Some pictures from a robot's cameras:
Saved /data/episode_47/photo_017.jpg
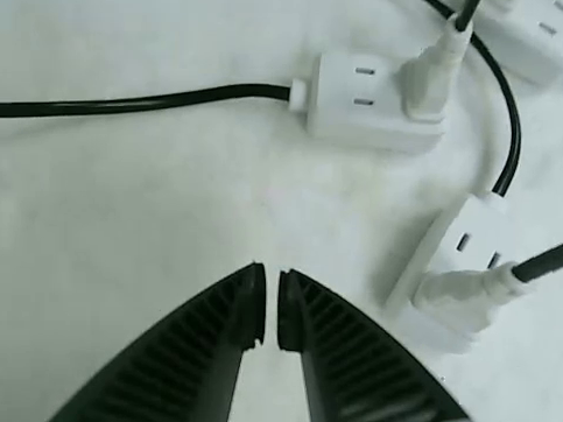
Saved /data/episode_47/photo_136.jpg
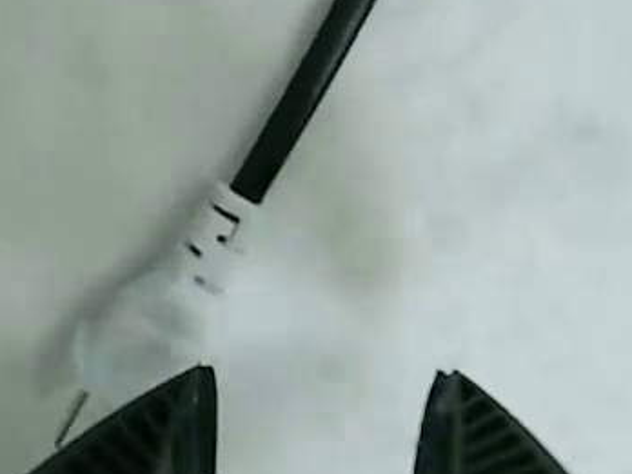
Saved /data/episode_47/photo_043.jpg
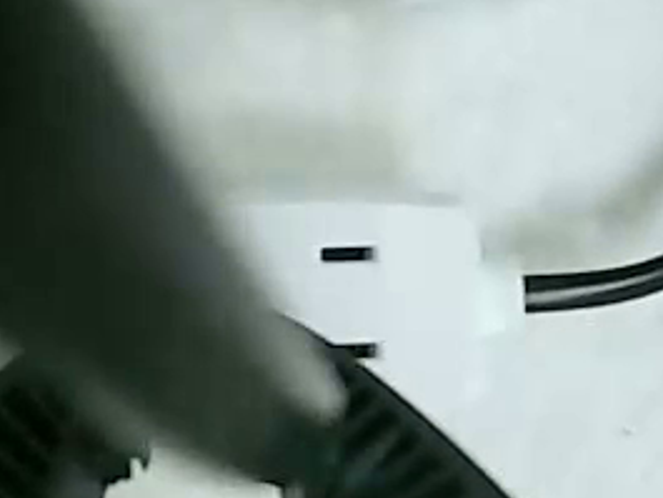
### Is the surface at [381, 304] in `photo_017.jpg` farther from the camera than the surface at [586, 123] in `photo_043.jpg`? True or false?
True

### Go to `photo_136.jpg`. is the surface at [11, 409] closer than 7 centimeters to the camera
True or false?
False

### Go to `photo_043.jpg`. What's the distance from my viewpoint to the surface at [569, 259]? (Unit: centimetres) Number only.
15.9

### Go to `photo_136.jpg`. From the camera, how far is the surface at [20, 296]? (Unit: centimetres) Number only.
13.1

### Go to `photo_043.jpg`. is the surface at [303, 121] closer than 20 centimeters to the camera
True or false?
True

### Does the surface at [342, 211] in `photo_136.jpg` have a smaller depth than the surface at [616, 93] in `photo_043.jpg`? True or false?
True

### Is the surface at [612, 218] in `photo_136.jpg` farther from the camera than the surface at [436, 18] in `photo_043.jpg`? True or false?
False

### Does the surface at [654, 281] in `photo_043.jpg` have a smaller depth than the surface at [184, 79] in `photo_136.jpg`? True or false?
False

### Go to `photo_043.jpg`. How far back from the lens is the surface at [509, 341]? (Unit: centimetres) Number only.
15.7

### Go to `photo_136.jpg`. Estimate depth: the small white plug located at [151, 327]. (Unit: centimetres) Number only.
13.4

